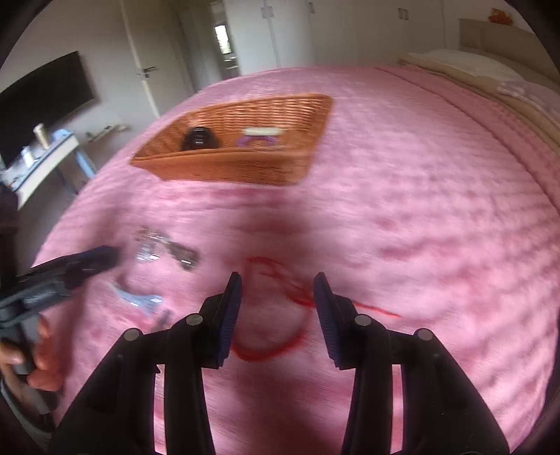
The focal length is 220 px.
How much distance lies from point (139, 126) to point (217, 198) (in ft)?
7.089

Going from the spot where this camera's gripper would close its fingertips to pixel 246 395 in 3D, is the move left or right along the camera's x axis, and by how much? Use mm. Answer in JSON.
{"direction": "left", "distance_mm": 22}

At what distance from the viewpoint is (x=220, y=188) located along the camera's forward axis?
0.258 metres

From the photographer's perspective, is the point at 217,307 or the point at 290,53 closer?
the point at 217,307

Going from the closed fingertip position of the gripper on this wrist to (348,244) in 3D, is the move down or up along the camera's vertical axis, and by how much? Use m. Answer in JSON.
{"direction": "up", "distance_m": 0.022}

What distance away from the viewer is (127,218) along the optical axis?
25.5 cm

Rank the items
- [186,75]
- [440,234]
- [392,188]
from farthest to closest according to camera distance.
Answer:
[186,75] > [392,188] > [440,234]

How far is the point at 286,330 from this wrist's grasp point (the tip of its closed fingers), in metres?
0.032

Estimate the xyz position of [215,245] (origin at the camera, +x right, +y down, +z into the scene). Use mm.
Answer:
(-60, 16, 195)

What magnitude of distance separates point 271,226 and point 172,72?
2857mm

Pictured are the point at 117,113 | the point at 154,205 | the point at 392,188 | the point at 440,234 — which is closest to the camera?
the point at 440,234

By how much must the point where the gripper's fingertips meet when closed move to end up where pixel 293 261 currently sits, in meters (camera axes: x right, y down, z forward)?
(0.010, -0.010, 0.041)

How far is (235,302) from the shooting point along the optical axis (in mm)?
102

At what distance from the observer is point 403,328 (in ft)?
0.381

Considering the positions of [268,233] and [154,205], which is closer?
[268,233]

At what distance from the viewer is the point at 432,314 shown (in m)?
0.116

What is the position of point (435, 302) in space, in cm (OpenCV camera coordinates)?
(11.4, 5.5, 12.1)

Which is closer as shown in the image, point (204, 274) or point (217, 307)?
point (217, 307)

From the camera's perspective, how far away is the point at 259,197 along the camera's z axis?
0.234m

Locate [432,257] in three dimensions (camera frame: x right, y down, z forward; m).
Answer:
(0.128, 0.025, 0.146)

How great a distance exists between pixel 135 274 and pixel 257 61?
209.3 cm

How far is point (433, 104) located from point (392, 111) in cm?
21.5

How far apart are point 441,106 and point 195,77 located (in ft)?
13.064

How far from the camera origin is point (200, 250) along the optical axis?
193 millimetres

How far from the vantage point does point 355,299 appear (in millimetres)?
139

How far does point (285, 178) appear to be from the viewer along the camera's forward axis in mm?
228

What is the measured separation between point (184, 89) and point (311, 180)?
2975 mm
